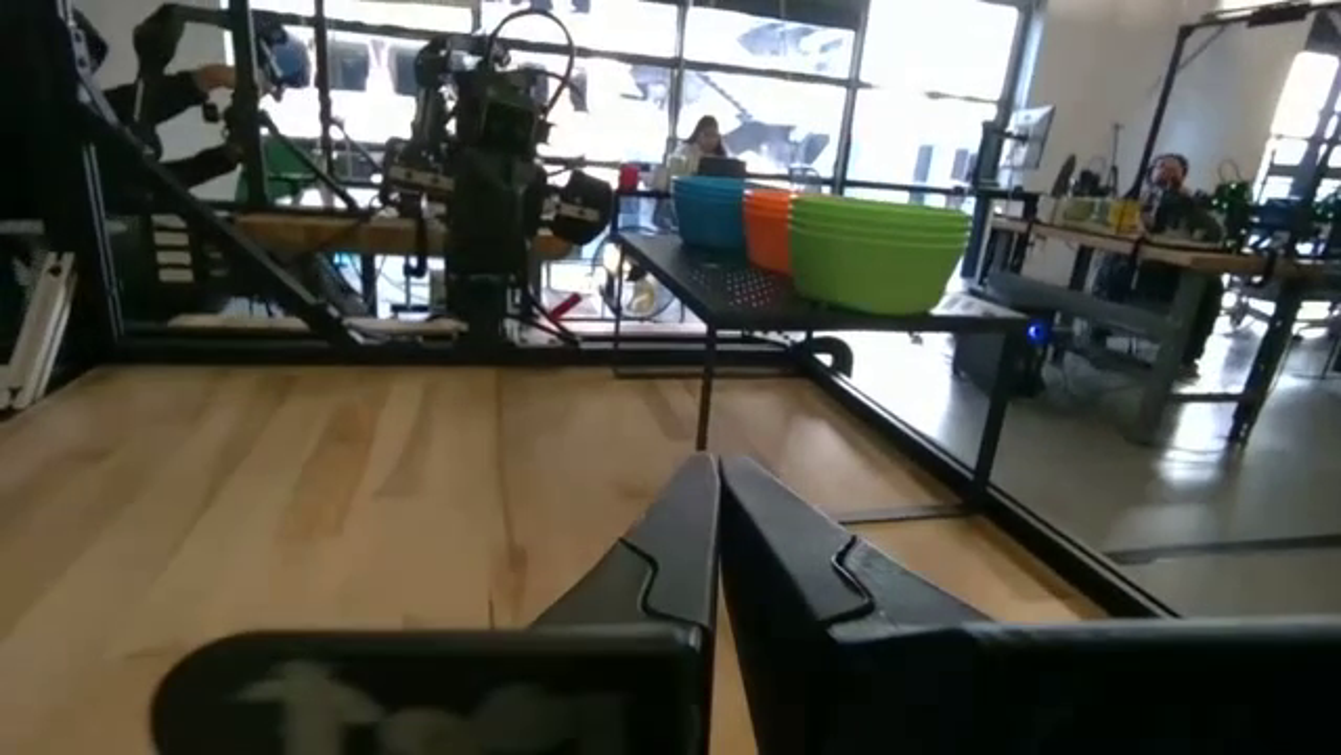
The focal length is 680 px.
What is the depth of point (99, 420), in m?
0.543
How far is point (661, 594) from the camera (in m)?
0.063
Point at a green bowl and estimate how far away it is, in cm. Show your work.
Position in the image: (868, 275)
Opposite edges: (792, 267), (946, 281)
Span in pixels = √((946 − 792)² + (281 − 267)²) = 155 px
True span ≈ 9.9 cm
Depth = focal length × true span / span in pixels = 680 × 9.9 / 155 = 43.4 cm
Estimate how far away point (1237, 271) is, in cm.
281.6
